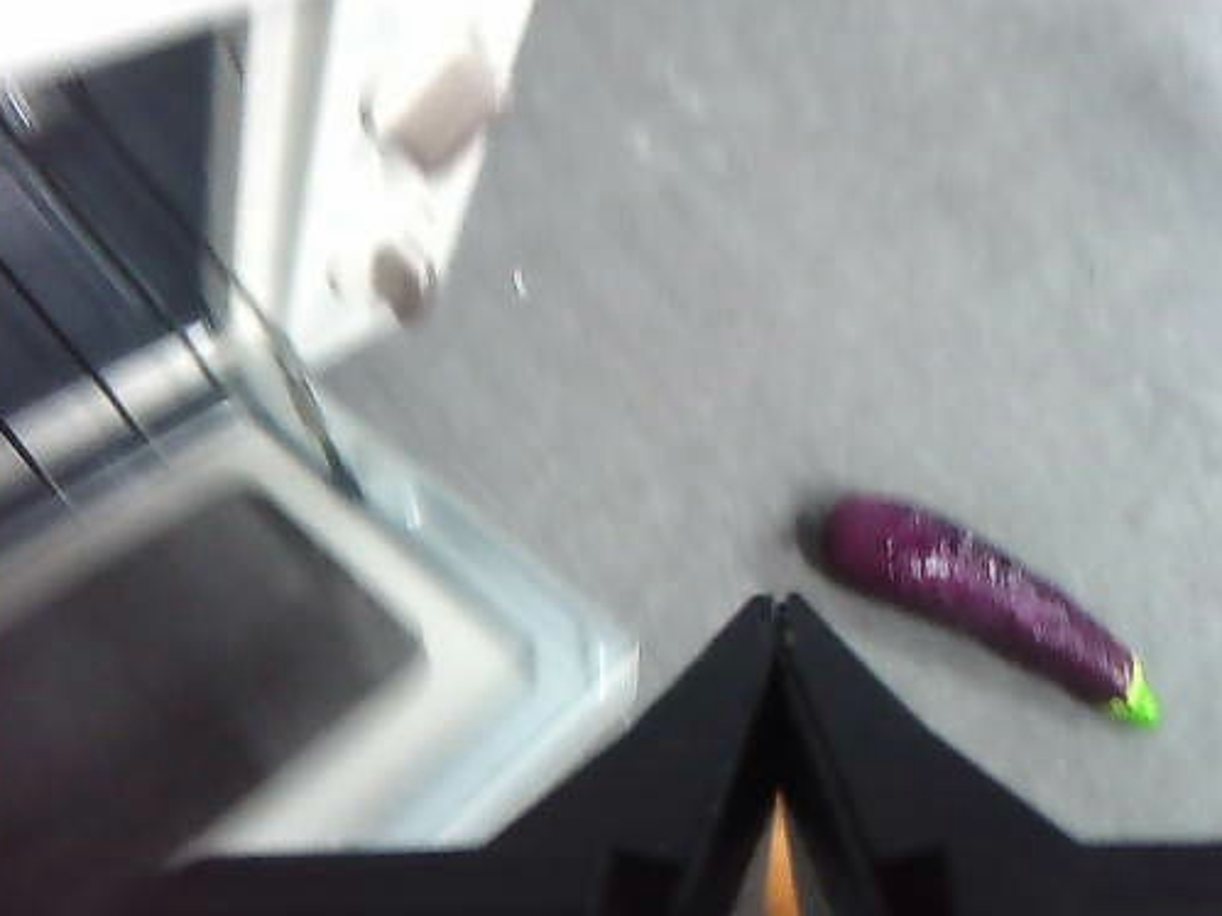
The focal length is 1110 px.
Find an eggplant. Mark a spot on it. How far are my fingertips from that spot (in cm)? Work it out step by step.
Where the fingertips would meet: at (784, 674), depth ~ 12.3 cm
Eggplant: at (895, 552), depth ~ 43.2 cm
Ahead = object depth - fingertip depth = 43.2 - 12.3 = 30.9 cm
Right of the fingertips ~ 4.6 cm
Down from the fingertips ~ 2.7 cm
Total distance = sqrt(ahead**2 + right**2 + down**2) = sqrt(30.9**2 + 4.6**2 + 2.7**2) = 31.4 cm
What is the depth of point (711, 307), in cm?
49.2
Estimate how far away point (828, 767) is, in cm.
8.9
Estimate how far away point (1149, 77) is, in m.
0.737
